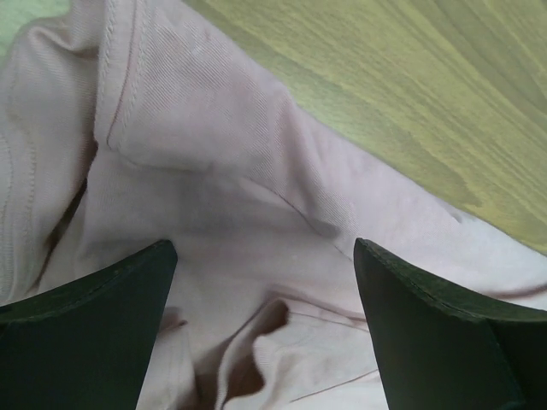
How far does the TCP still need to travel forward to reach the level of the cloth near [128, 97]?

2.6 cm

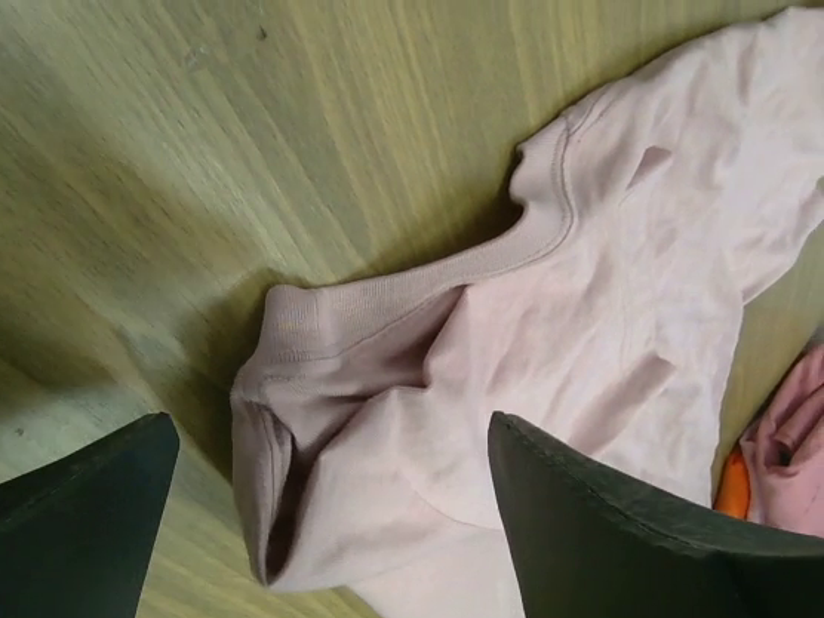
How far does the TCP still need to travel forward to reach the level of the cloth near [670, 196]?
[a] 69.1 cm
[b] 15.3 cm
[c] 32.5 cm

[b] 15.3 cm

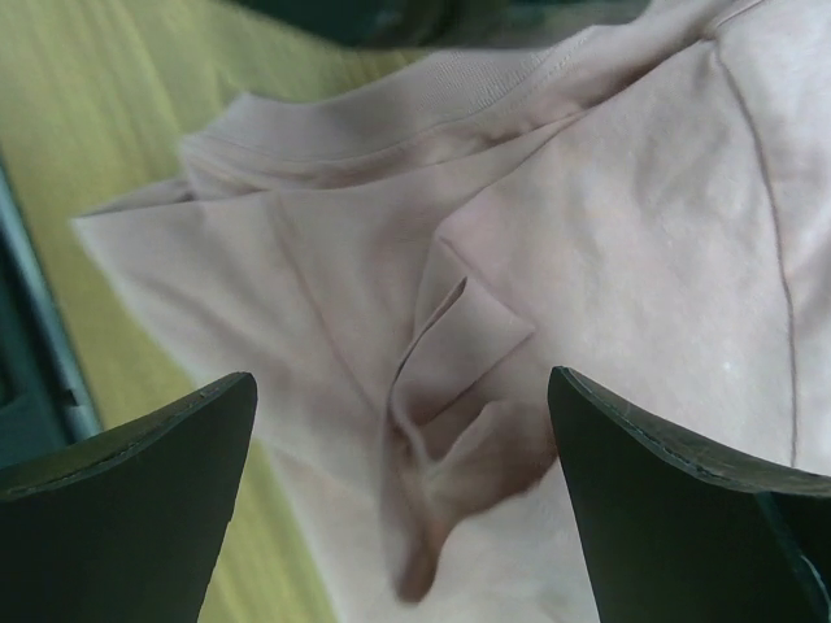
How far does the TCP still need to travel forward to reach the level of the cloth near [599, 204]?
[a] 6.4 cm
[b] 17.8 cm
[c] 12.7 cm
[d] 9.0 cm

[a] 6.4 cm

